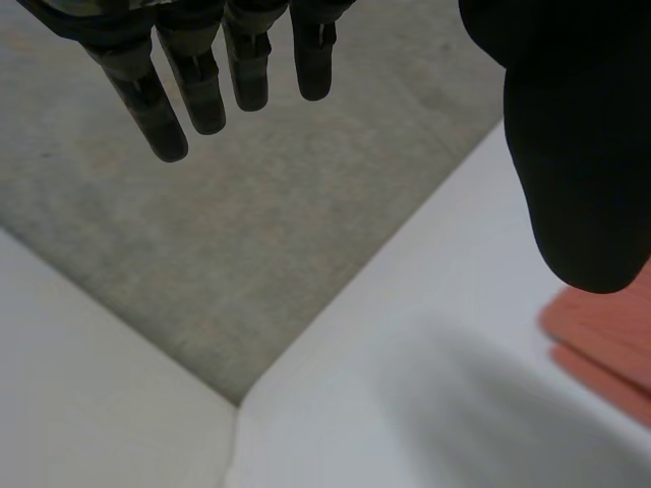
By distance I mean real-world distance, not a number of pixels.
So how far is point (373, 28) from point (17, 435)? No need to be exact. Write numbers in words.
sixty-six centimetres
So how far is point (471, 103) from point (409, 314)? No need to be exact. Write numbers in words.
forty-one centimetres
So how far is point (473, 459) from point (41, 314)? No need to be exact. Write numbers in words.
fifty-one centimetres
